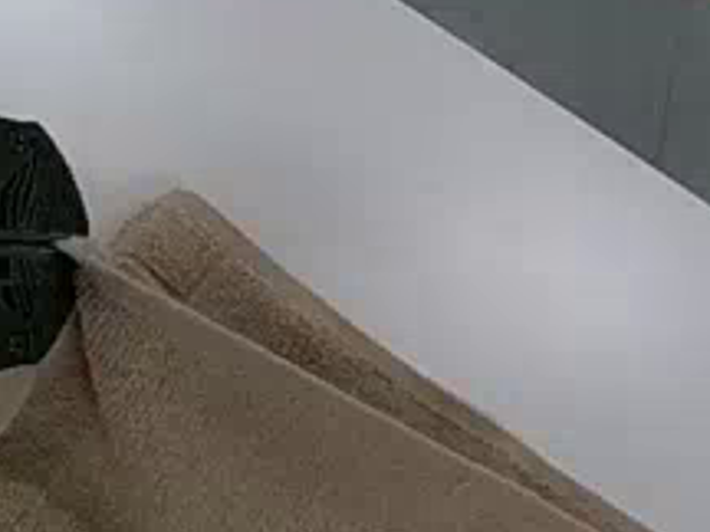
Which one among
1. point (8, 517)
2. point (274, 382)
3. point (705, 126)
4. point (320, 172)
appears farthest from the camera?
point (705, 126)

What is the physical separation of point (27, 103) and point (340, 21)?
0.16 m

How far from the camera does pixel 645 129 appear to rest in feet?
5.53

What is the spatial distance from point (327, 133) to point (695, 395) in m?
0.24

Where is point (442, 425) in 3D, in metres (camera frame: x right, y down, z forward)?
(0.038, 0.070, 0.316)

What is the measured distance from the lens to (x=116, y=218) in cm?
28.0

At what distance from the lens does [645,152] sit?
1668 millimetres

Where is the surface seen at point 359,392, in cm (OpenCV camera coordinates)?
(0.2, 5.3, 30.3)

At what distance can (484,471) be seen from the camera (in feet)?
1.01

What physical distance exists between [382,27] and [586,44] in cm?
147.1

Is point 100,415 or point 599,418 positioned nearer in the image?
point 100,415

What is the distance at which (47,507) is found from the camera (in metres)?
0.23

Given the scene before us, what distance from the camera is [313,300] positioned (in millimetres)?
307

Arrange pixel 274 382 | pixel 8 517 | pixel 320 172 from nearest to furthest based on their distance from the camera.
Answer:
pixel 8 517 < pixel 274 382 < pixel 320 172

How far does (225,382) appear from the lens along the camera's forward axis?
0.866 ft

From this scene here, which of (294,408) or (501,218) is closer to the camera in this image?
(294,408)

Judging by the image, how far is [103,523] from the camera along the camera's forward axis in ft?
0.82

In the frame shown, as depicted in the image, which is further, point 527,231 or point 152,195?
point 527,231

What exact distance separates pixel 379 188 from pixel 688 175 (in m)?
1.58

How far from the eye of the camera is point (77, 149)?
0.922 ft

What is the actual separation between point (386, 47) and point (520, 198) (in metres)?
0.10

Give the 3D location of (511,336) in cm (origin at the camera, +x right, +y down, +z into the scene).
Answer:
(7.5, 3.4, 34.7)

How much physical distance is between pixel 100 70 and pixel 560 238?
24.1 centimetres
